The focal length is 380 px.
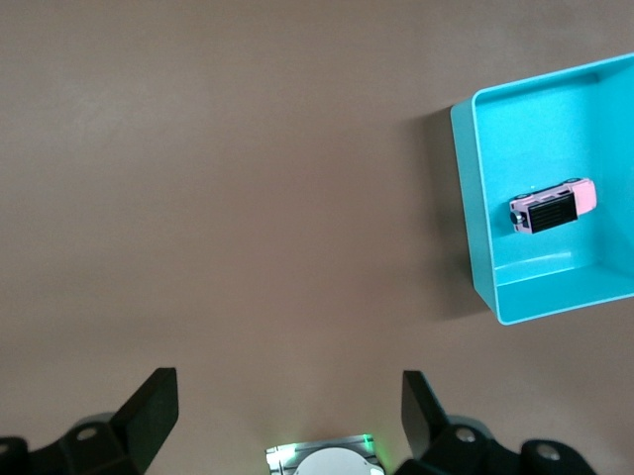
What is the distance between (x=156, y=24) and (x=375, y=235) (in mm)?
432

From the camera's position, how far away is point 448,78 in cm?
55.1

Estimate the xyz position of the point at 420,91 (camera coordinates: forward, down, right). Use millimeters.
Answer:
(554, -215, 147)

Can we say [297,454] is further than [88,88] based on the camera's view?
Yes

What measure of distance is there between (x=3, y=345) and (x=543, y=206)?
0.879m

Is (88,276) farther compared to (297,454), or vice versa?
(297,454)

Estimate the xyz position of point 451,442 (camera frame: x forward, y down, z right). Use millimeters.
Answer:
(102, 55, 35)

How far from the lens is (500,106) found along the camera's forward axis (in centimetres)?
56.5

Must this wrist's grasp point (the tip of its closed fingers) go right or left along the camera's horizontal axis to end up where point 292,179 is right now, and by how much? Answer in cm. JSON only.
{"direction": "left", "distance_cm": 2.9}

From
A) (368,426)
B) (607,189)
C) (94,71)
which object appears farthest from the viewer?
(368,426)

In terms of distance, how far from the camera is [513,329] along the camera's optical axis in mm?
654

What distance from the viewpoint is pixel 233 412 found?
0.670 meters

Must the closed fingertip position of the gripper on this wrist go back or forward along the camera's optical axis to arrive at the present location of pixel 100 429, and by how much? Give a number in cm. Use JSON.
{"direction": "back", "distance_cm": 5.5}

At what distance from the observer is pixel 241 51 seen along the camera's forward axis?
1.744 feet

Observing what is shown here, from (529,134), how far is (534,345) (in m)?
0.361

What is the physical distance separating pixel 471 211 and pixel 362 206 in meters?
0.160

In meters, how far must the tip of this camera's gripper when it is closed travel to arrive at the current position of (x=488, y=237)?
0.422

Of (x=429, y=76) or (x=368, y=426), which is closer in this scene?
(x=429, y=76)

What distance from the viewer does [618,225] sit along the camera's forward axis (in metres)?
0.590

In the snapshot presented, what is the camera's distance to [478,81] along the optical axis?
0.554m

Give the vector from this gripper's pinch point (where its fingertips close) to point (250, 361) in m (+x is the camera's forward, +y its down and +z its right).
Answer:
(0.484, 0.148, -0.107)

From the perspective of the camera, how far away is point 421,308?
63.7cm

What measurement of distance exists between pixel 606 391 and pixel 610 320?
0.142m

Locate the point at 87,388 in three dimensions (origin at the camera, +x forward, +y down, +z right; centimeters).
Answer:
(64.8, 25.5, -39.6)

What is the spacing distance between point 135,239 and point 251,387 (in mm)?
313

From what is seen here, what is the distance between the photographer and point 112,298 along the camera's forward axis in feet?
2.003

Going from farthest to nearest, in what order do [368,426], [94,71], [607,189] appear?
[368,426] → [607,189] → [94,71]
